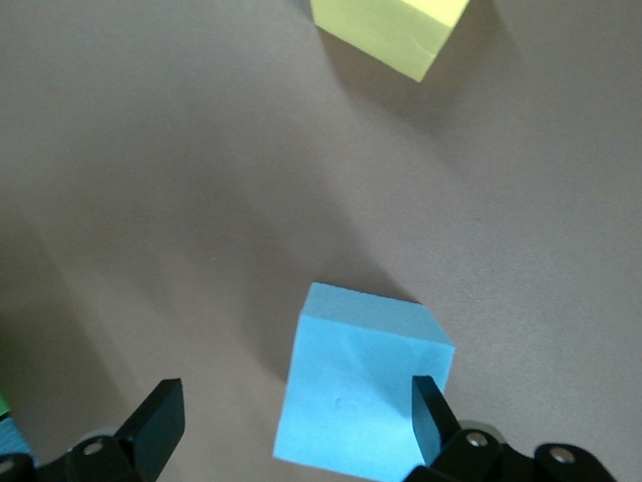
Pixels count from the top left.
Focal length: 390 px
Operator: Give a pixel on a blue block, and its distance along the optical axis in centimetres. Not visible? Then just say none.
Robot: (358,392), 14.8 cm
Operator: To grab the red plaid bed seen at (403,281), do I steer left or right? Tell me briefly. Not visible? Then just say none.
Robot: none
